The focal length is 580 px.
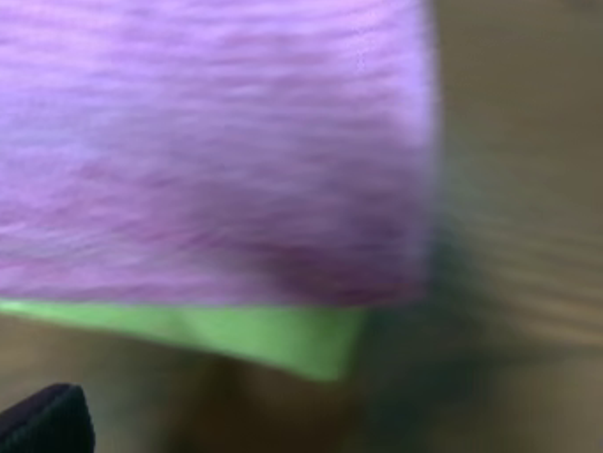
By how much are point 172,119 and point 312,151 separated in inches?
1.45

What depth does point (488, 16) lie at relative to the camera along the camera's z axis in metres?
0.278

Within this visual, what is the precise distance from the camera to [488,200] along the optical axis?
0.230m

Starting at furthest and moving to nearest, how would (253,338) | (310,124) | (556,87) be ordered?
(556,87), (253,338), (310,124)

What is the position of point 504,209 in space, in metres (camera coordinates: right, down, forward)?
(0.083, -0.007, 0.229)

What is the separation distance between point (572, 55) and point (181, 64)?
0.204 m

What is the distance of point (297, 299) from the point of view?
0.511 ft

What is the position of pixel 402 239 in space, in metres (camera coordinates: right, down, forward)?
(0.027, 0.003, 0.150)

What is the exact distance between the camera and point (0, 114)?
0.141 meters

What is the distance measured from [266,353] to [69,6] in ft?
0.384

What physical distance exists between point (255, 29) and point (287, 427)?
12.4 cm

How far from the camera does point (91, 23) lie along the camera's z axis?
0.165m

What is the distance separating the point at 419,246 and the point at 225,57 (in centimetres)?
7.8

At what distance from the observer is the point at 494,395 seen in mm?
196

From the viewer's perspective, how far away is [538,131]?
24.9 centimetres

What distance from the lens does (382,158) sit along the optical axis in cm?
15.5

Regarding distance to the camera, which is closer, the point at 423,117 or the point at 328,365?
the point at 423,117

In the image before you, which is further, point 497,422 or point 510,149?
point 510,149

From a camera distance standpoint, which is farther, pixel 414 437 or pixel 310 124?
pixel 414 437

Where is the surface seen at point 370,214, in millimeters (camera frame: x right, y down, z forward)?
(18, -3, 145)

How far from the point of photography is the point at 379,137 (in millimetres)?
158

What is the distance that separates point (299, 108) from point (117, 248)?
2.44 inches

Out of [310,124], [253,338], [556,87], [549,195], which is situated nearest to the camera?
[310,124]
